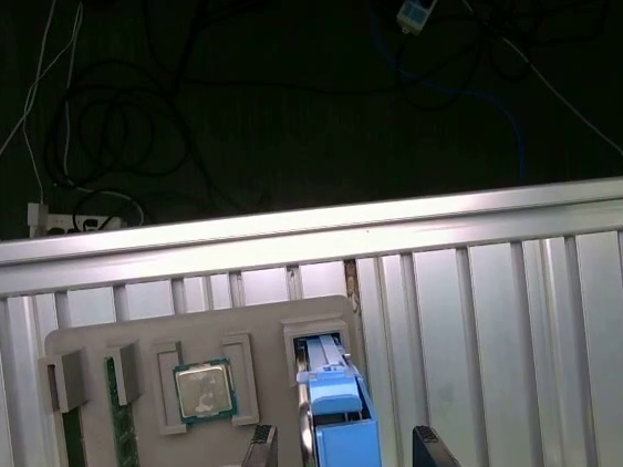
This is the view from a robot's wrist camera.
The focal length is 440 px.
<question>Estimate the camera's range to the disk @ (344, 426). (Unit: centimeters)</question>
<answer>It's 14.6 cm away.</answer>
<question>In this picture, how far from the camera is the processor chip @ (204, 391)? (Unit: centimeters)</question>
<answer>About 28.0 cm.</answer>
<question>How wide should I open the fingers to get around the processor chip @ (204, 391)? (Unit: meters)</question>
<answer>The processor chip @ (204, 391): about 0.036 m.</answer>
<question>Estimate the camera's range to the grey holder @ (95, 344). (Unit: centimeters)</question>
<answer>Its depth is about 28.9 cm.</answer>
